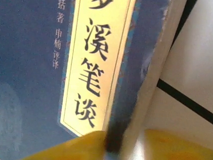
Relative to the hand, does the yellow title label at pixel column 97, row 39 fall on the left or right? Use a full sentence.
From the hand's current position, the yellow title label at pixel column 97, row 39 is to the left.
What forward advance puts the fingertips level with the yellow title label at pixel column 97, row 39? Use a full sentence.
Moving straight along its axis, the tool tip reaches the level of the yellow title label at pixel column 97, row 39 after 1.0 cm.
